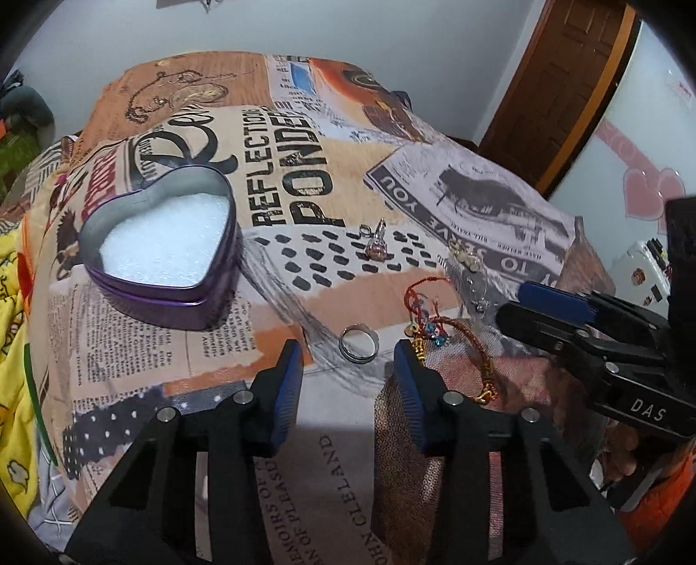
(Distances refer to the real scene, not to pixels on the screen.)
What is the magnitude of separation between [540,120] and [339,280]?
2.024m

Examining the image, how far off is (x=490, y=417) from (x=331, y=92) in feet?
2.143

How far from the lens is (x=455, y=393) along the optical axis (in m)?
0.075

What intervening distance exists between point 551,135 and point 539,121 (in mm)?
140

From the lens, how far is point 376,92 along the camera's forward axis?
55.9cm

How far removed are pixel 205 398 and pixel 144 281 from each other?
62mm

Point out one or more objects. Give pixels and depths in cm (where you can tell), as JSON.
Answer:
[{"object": "silver ring", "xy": [358, 343]}, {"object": "open heart-shaped tin", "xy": [165, 252], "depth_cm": 11.4}, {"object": "red thread bracelet", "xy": [440, 322]}, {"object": "printed bedspread", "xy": [279, 204], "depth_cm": 18.7}]

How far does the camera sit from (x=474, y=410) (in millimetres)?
68

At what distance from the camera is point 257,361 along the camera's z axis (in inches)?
4.59

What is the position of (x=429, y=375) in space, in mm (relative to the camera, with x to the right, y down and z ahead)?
(28, 34, 87)

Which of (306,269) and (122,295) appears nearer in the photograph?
(122,295)

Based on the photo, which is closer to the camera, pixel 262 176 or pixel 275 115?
pixel 262 176

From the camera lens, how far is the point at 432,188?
262 mm

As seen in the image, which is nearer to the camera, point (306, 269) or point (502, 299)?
point (306, 269)

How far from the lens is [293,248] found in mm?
167

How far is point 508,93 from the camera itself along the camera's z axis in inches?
54.37

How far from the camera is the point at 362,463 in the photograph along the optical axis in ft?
0.329

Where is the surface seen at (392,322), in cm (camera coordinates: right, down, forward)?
(2.6, 2.5, 15.8)
